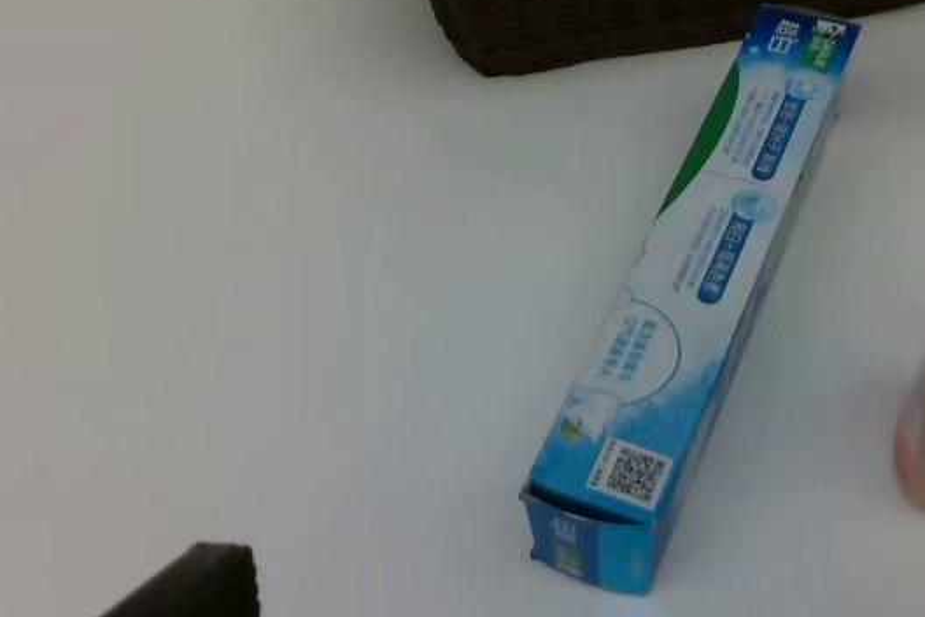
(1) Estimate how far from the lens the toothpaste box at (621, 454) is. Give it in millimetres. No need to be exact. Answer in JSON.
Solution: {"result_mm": 318}
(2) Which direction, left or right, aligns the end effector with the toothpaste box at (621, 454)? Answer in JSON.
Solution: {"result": "right"}
